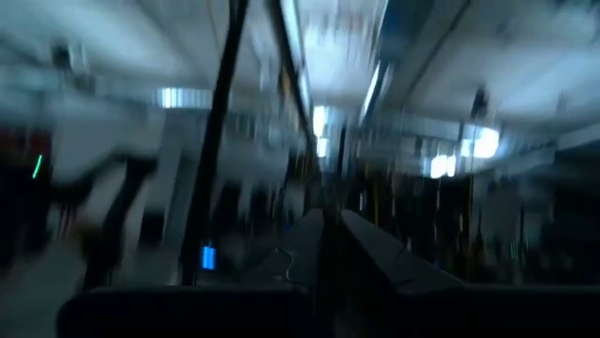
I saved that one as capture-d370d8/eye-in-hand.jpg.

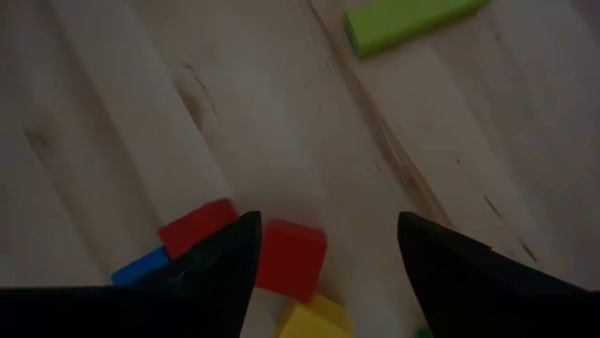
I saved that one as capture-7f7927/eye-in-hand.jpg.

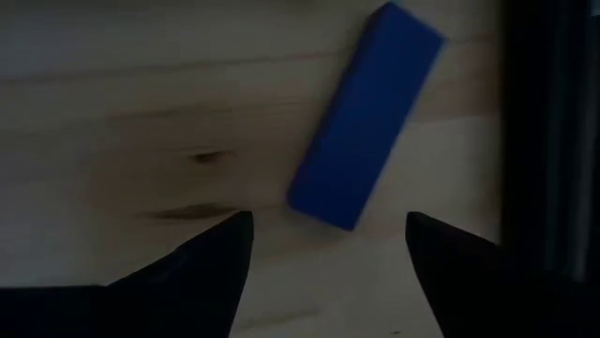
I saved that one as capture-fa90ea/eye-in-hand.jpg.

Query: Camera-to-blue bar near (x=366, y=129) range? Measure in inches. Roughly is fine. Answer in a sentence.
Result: The estimated depth of the blue bar near (x=366, y=129) from the camera is 4 inches.
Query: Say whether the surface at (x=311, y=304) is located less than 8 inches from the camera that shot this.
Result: yep
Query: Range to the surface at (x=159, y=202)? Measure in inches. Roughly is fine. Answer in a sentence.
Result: The surface at (x=159, y=202) has a depth from the camera of 4 inches.
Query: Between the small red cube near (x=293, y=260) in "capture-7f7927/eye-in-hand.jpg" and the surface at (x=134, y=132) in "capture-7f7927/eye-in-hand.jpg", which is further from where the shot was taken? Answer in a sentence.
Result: Of the surface at (x=134, y=132) in "capture-7f7927/eye-in-hand.jpg" and the small red cube near (x=293, y=260) in "capture-7f7927/eye-in-hand.jpg", the one with the larger depth is the surface at (x=134, y=132) in "capture-7f7927/eye-in-hand.jpg".
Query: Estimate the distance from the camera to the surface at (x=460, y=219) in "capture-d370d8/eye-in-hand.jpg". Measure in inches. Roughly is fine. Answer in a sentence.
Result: The camera depth at the surface at (x=460, y=219) in "capture-d370d8/eye-in-hand.jpg" is 189 inches.
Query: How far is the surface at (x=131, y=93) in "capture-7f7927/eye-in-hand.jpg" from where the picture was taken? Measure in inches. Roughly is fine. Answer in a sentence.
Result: The estimated depth of the surface at (x=131, y=93) in "capture-7f7927/eye-in-hand.jpg" from the camera is 7 inches.
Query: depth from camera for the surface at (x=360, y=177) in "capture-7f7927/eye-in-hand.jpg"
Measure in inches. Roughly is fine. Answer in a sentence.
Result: The surface at (x=360, y=177) in "capture-7f7927/eye-in-hand.jpg" appears at a camera distance of 7 inches.
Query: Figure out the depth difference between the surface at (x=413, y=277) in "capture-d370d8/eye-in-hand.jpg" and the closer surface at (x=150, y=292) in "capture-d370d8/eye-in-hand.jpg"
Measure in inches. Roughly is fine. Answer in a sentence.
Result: The distance from the camera to the surface at (x=413, y=277) in "capture-d370d8/eye-in-hand.jpg" minus the distance to the surface at (x=150, y=292) in "capture-d370d8/eye-in-hand.jpg" comes out to 1 inch.
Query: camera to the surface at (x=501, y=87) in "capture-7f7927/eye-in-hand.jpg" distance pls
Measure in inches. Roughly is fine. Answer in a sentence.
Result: From where the picture was taken, the surface at (x=501, y=87) in "capture-7f7927/eye-in-hand.jpg" is about 6 inches away.
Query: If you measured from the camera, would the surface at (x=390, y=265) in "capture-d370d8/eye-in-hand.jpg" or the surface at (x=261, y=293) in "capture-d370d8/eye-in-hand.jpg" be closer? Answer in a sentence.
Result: Depth-wise, of the surface at (x=390, y=265) in "capture-d370d8/eye-in-hand.jpg" and the surface at (x=261, y=293) in "capture-d370d8/eye-in-hand.jpg", the nearer is the surface at (x=261, y=293) in "capture-d370d8/eye-in-hand.jpg".
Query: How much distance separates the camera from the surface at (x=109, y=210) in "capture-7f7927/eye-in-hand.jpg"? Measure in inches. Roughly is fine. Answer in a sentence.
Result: The surface at (x=109, y=210) in "capture-7f7927/eye-in-hand.jpg" appears at a camera distance of 7 inches.
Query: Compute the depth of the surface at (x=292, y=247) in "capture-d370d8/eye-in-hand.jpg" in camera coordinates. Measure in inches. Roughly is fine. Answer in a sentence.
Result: The surface at (x=292, y=247) in "capture-d370d8/eye-in-hand.jpg" appears at a camera distance of 3 inches.
